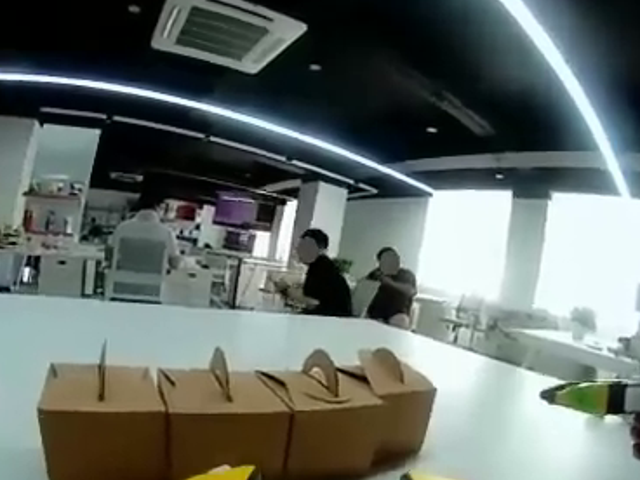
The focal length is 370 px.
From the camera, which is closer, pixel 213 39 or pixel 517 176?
pixel 213 39

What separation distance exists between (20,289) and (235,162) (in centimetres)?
377.0

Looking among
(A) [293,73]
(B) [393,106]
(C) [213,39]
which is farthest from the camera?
(B) [393,106]

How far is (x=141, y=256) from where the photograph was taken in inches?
100.23

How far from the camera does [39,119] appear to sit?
353.0 cm

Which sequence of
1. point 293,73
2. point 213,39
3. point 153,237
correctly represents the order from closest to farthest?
point 213,39
point 153,237
point 293,73

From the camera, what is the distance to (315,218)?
5.855 metres

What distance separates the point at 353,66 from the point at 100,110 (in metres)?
3.362

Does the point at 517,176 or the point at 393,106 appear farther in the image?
the point at 517,176

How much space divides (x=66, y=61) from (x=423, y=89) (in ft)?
11.365

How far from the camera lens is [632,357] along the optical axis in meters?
1.710

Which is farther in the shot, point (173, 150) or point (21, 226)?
point (173, 150)

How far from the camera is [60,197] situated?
3063 mm

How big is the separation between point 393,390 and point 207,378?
7.37 inches

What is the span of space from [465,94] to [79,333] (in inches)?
137.94

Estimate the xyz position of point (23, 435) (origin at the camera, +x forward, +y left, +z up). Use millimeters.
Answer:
(224, 289, -169)

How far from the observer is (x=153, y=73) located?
316.1 centimetres

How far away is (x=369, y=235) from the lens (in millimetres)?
6186

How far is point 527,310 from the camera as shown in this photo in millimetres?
4103

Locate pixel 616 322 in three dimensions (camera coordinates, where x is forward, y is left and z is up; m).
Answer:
(3.165, -3.490, -0.776)

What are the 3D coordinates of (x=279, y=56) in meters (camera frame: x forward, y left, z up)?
(2.958, 0.354, 1.655)

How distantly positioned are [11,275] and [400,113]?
15.359ft

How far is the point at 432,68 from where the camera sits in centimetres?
283.5
